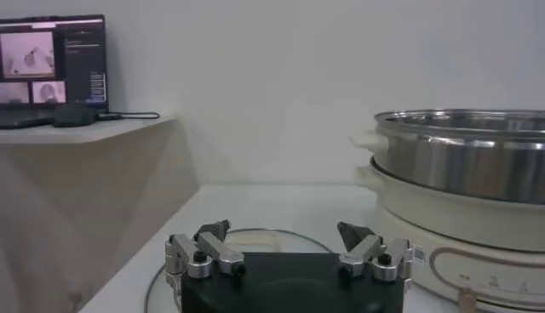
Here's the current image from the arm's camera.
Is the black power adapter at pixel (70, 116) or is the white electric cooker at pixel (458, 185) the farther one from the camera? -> The black power adapter is more distant.
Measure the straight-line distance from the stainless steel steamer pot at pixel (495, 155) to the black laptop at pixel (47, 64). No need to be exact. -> Roughly 983mm in a straight line.
